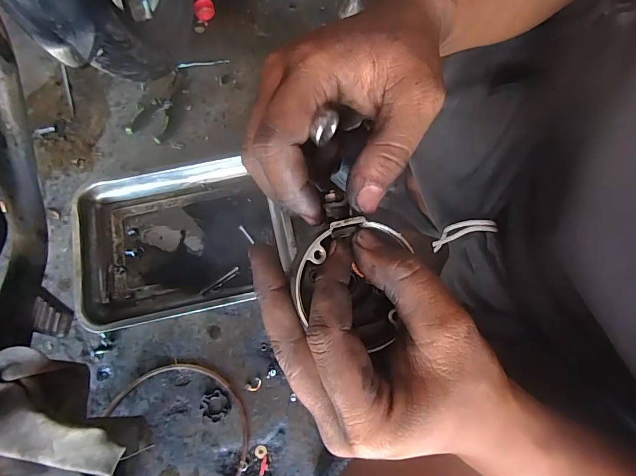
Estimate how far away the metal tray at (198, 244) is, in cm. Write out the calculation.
Edge pixels: (73, 267), (292, 223)
Physical size ≈ 37.1 cm
Apparent size = √((292 − 73)² + (267 − 223)²) = 223 px
Focal length ≈ 390 px
Depth = focal length × physical size ÷ apparent size = 390 × 37.1 ÷ 223 = 64.9 cm
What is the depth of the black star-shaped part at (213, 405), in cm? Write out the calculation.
Edge pixels: (202, 415), (230, 401)
Physical size ≈ 4.7 cm
Apparent size = √((230 − 202)² + (415 − 401)²) = 31 px
Depth = focal length × physical size ÷ apparent size = 390 × 4.7 ÷ 31 = 59.1 cm
